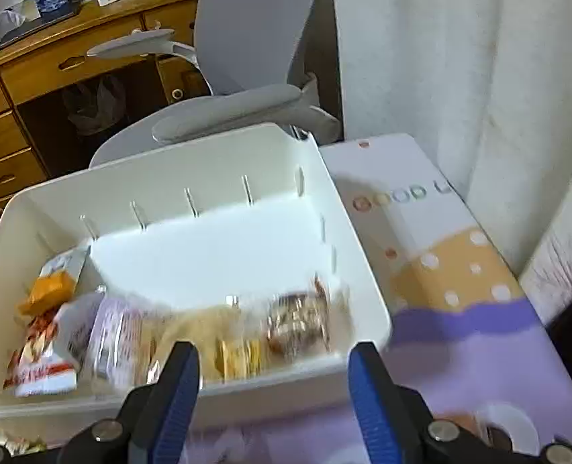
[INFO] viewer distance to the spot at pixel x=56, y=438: 250 millimeters.
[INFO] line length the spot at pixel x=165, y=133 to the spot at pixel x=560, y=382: 520 millimeters.
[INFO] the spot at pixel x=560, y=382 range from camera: 255 millimeters.
